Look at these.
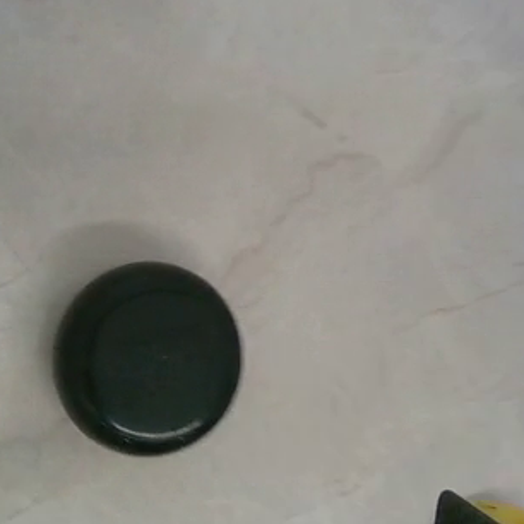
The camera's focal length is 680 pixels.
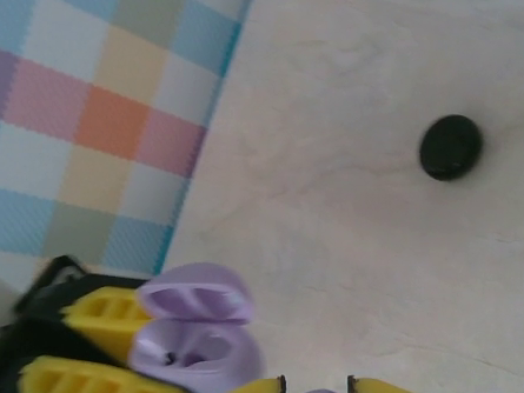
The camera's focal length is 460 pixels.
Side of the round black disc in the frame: right.
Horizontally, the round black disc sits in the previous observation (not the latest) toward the left.
